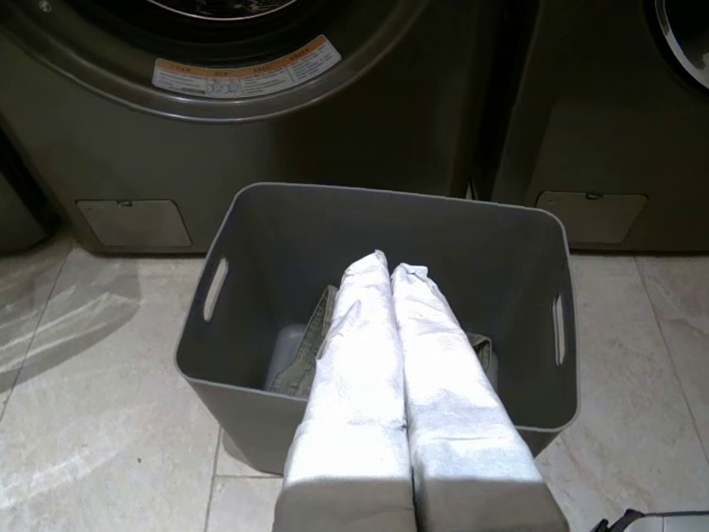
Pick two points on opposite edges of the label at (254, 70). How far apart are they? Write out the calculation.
True size ≈ 23.8 cm
Edge pixels: (154, 85), (341, 58)
Size in pixels = sqrt((341 - 154)^2 + (85 - 58)^2) = 189 px
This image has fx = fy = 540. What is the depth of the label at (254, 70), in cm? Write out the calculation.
Depth = focal length * true size / size in pixels = 540 * 23.8 / 189 = 68.0 cm
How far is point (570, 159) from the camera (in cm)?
74.5
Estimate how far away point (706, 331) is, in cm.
81.8
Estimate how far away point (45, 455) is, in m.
0.742
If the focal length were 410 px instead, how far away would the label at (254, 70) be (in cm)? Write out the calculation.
Depth = focal length * true size / size in pixels = 410 * 23.8 / 189 = 51.6 cm
